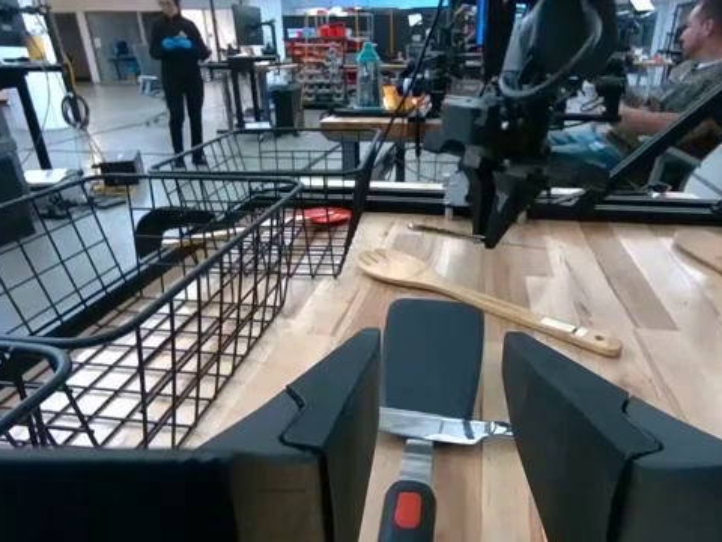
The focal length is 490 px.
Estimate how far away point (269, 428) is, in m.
0.065
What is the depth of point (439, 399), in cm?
31.2
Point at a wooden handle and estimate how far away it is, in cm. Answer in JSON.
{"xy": [590, 339], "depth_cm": 36.9}
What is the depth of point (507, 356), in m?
0.101
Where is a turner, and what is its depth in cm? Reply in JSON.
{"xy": [390, 265], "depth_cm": 49.6}
